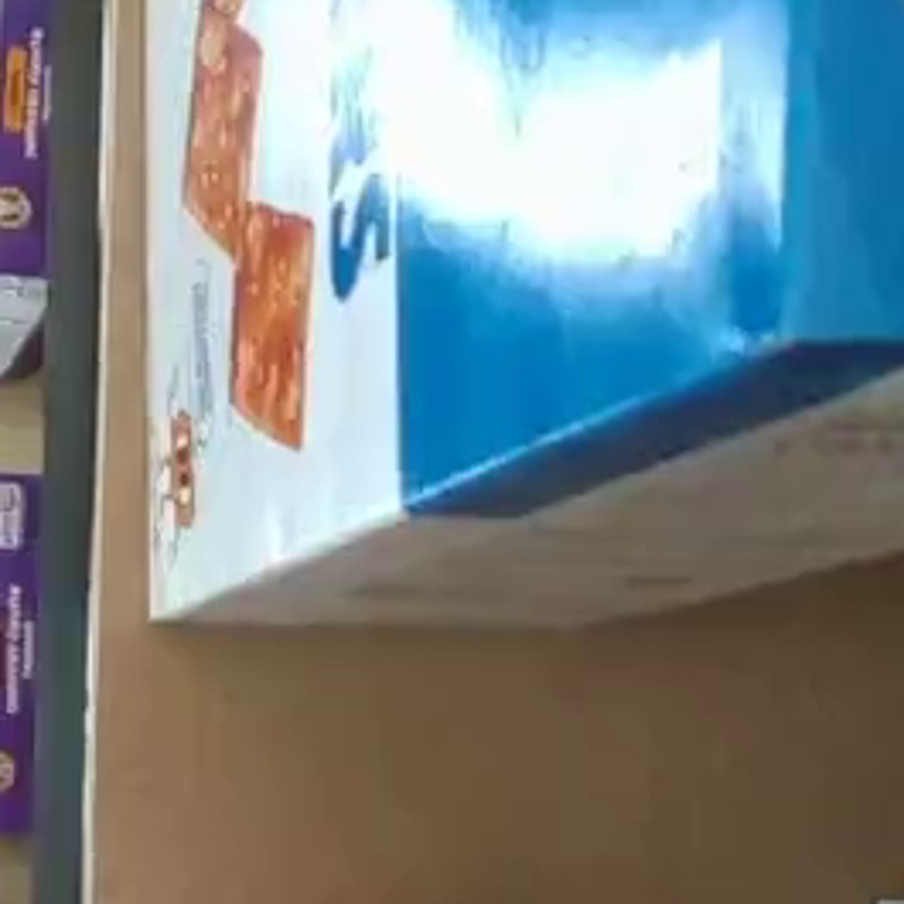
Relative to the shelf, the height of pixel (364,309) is 12.2 cm.
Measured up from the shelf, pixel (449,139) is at 14.8 cm.
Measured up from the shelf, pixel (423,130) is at 14.1 cm.
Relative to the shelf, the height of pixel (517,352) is 16.5 cm.
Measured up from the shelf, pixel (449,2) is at 14.8 cm.
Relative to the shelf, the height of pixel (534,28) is 16.8 cm.
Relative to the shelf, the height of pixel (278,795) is 0.0 cm.
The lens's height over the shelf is 32.5 cm.
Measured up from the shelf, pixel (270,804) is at 0.0 cm.
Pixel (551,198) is 17.2 cm above the shelf.
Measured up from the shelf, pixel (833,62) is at 21.2 cm.
